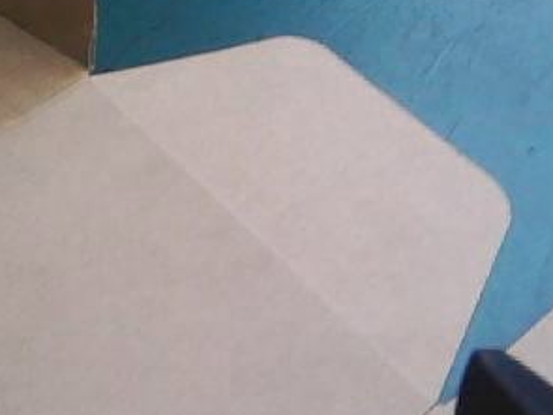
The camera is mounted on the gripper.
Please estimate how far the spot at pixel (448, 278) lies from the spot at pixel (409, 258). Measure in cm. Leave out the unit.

1.6

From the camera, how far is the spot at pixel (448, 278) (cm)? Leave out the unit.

35.2

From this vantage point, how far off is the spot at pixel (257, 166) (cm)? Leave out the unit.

37.1

